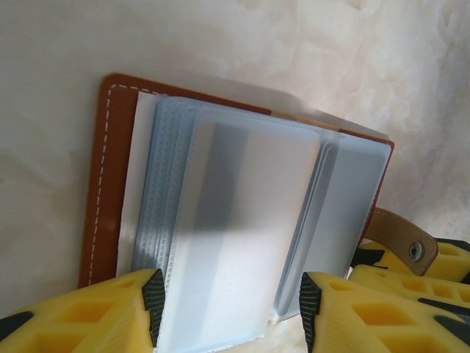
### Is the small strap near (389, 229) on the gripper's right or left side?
right

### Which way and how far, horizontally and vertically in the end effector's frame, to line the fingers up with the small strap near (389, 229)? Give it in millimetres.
right 91, down 27

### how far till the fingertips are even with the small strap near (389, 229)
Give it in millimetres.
67

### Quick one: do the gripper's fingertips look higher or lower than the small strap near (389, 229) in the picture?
lower

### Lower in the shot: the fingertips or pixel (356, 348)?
pixel (356, 348)

